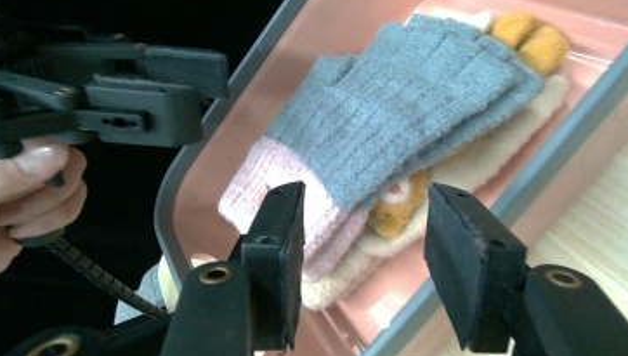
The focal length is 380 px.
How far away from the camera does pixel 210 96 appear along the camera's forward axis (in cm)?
20.4

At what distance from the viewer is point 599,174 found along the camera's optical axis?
178 mm

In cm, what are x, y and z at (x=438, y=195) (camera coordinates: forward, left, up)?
(9.5, -3.2, -0.4)

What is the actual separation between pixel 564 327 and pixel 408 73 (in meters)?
0.158

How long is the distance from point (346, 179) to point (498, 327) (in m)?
0.105

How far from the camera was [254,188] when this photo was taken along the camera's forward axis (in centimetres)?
20.7

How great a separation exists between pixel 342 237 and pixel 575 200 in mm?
117

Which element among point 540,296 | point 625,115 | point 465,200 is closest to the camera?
point 540,296

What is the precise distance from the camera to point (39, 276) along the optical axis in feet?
3.759

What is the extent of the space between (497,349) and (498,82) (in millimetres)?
125

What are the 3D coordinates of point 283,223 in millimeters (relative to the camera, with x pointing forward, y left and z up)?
(79, 6, -9)

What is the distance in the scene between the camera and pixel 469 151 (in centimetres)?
19.0

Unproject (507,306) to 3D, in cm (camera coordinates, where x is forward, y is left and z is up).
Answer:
(7.1, -3.7, -2.5)

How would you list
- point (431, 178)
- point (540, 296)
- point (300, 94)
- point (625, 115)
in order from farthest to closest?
point (300, 94) → point (431, 178) → point (625, 115) → point (540, 296)

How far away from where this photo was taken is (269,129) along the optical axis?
0.221 m

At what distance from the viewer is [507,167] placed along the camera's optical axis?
206mm

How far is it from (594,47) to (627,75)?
0.109m

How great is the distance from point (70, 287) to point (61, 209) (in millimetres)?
1234

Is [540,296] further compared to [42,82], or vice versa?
[42,82]

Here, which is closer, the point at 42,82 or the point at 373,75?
the point at 42,82

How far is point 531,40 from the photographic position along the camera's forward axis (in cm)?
19.2

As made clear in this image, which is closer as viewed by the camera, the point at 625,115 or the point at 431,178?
the point at 625,115

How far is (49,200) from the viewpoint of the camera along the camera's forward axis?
18.6 cm
